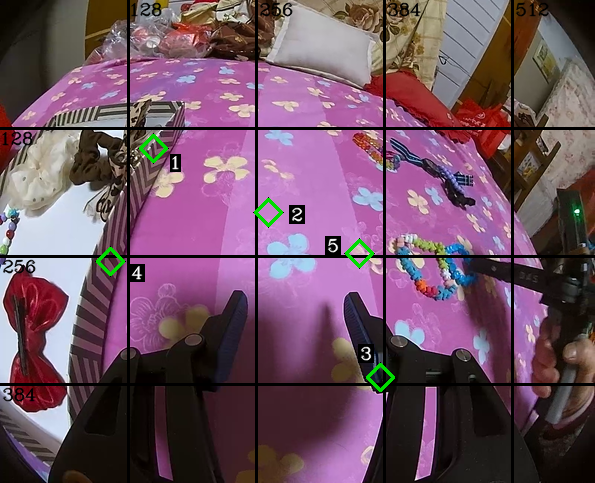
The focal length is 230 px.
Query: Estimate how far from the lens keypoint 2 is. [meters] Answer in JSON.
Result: {"result_m": 0.185}
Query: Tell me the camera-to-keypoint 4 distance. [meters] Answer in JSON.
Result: {"result_m": 0.106}
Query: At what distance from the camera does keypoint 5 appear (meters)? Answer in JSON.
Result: {"result_m": 0.187}
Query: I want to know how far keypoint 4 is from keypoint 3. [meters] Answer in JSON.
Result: {"result_m": 0.152}
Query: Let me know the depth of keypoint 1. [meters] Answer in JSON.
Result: {"result_m": 0.146}
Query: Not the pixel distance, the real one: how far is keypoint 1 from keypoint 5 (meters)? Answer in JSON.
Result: {"result_m": 0.193}
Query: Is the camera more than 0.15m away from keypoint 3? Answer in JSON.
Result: {"result": false}
